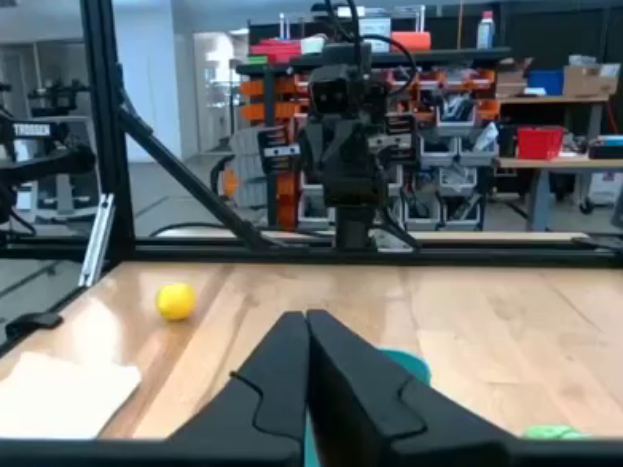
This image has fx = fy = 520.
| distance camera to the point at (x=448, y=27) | 4.057m |
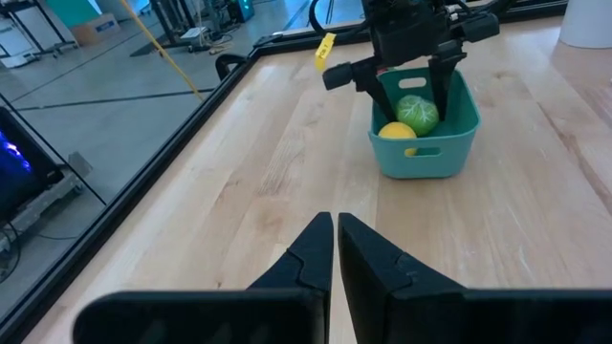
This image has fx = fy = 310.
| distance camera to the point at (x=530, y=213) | 0.269m |
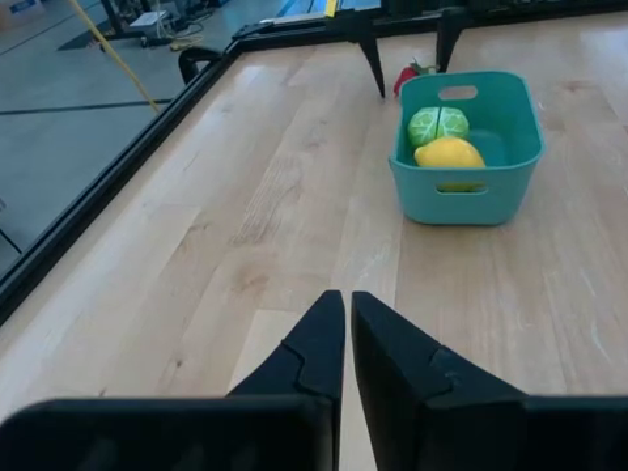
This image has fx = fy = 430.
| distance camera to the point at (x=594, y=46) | 0.516m |
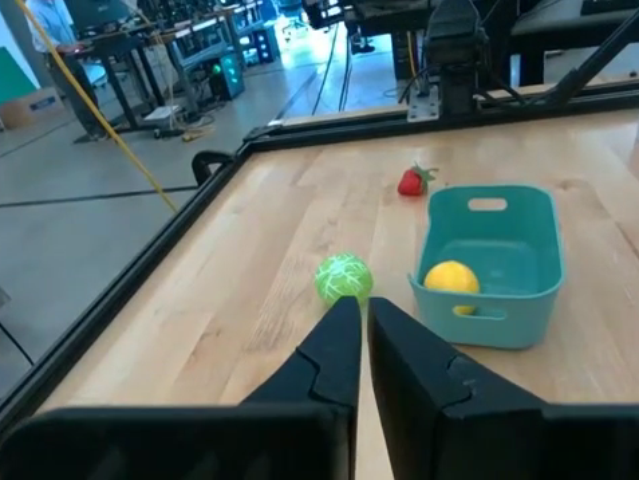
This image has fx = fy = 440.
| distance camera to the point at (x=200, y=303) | 0.441m |
